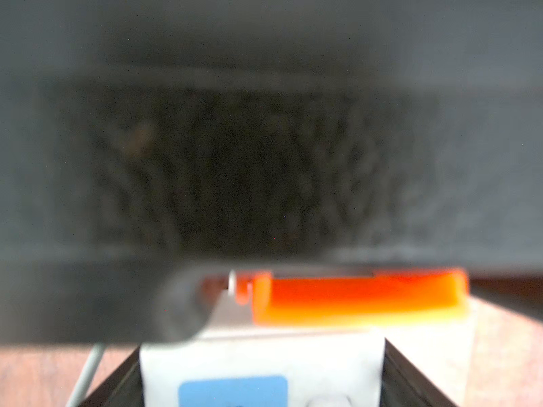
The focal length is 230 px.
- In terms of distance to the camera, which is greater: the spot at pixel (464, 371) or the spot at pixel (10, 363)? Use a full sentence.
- Of the spot at pixel (464, 371) and the spot at pixel (10, 363), the one sitting further away is the spot at pixel (464, 371).
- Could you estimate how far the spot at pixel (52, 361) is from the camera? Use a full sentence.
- The spot at pixel (52, 361) sits 3.5 inches from the camera.
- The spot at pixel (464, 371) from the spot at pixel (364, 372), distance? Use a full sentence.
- The Euclidean distance from the spot at pixel (464, 371) to the spot at pixel (364, 372) measures 2.9 inches.
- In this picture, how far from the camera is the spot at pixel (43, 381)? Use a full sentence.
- Seen from the camera, the spot at pixel (43, 381) lies at a depth of 3.6 inches.
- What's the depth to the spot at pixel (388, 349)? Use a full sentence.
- The camera sees the spot at pixel (388, 349) at a depth of 2.9 inches.
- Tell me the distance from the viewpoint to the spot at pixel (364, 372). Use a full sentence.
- Looking through the camera, the spot at pixel (364, 372) is about 2.9 inches away.
